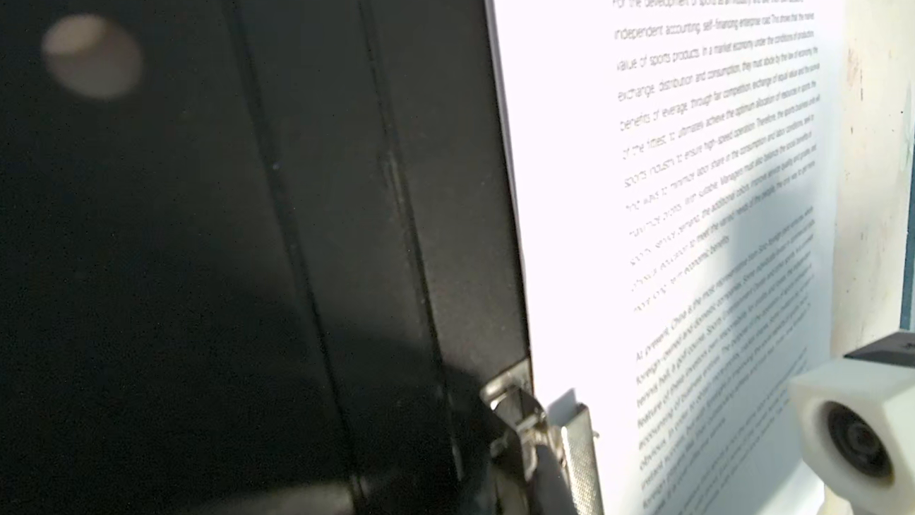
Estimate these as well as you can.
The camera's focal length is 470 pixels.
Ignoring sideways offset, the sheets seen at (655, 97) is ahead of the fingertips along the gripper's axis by 3 in.
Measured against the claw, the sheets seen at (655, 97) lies right.
